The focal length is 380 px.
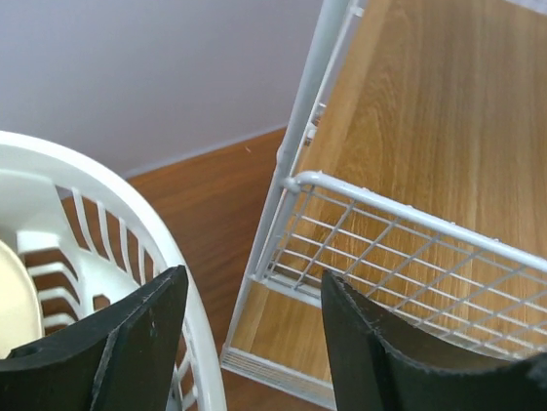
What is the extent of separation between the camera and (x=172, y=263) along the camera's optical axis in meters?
0.236

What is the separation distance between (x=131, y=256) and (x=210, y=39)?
21.1 cm

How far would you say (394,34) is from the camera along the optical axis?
268 mm

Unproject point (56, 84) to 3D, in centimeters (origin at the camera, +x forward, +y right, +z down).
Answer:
(31.0, -17.8, -9.9)

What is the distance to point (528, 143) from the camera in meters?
0.244

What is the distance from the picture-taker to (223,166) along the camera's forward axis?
0.479m

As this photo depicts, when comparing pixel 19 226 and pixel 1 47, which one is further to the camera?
pixel 19 226

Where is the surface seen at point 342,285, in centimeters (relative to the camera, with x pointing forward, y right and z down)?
(12.2, 2.2, 2.6)

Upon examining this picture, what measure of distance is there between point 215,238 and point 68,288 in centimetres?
15.4

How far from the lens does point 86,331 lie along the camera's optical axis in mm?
84

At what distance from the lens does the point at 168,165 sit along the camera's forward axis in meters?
0.464

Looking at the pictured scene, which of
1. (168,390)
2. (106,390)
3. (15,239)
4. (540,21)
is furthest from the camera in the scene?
(15,239)

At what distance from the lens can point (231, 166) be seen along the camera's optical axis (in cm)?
48.2

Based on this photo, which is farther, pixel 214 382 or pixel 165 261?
pixel 165 261

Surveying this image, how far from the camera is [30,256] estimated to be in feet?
1.088

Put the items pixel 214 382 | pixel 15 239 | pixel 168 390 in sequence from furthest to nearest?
1. pixel 15 239
2. pixel 214 382
3. pixel 168 390

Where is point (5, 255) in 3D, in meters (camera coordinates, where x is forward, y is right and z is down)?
(0.291, -0.208, 0.039)

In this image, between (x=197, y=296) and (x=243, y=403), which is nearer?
(x=197, y=296)

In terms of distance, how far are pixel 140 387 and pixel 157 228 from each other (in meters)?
0.159

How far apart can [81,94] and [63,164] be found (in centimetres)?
9.9

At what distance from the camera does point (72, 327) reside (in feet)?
0.288

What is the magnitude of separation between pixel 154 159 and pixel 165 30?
167 millimetres

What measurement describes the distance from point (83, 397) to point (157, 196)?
0.389 metres
